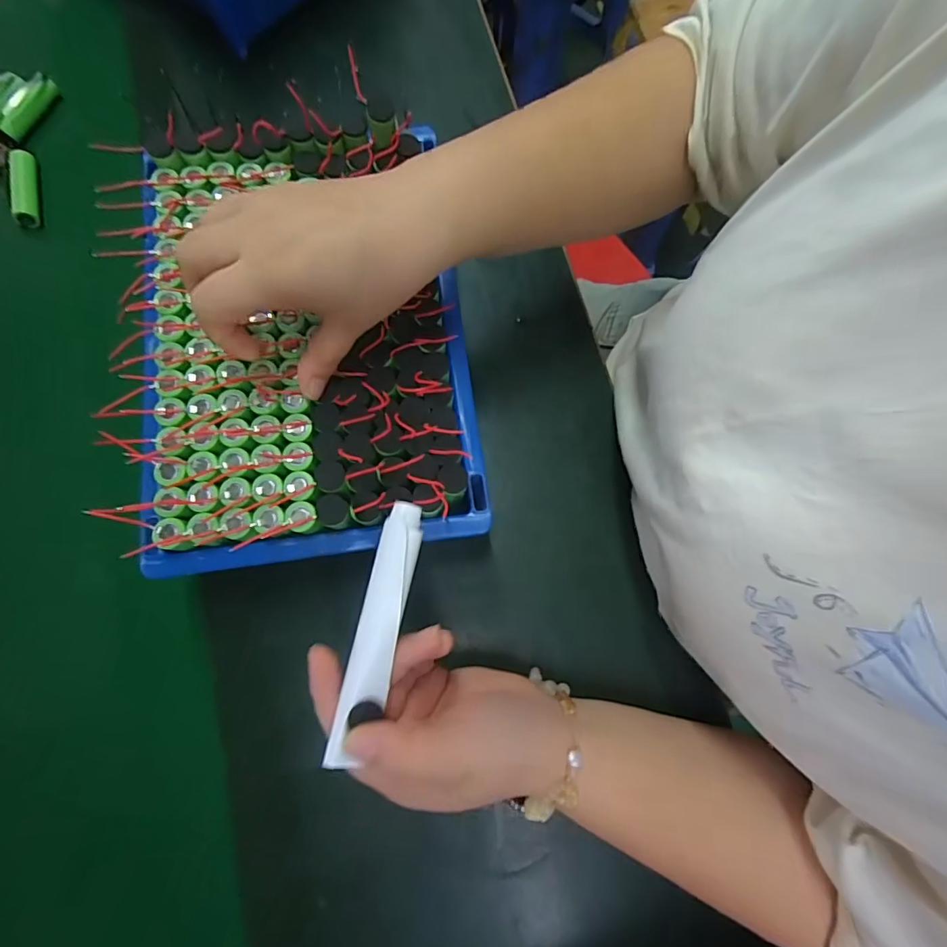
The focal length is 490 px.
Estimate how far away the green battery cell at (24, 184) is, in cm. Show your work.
Edges: (21, 149), (25, 228)
Actual span ≈ 6.6 cm
Span in the image = sqrt((25 - 21)^2 + (228 - 149)^2) = 79 px
Distance = focal length * actual span / span in the image = 490 * 6.6 / 79 = 40.9 cm
